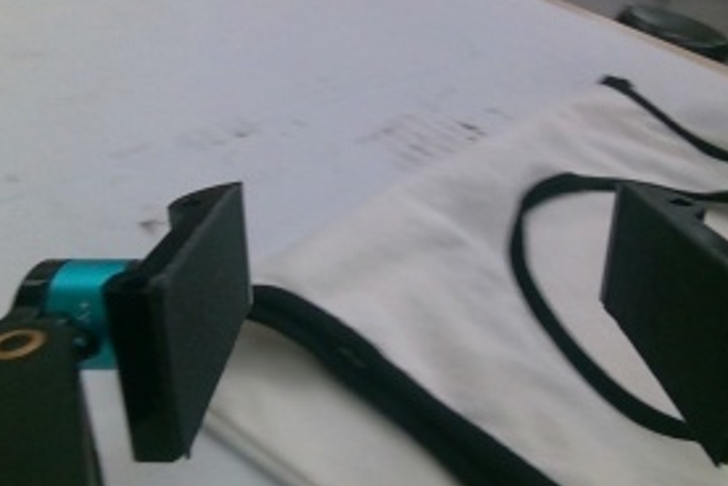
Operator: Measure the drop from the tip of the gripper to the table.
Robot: I'd estimate 70 mm.
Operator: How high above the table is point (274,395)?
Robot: Its height is 0 mm.
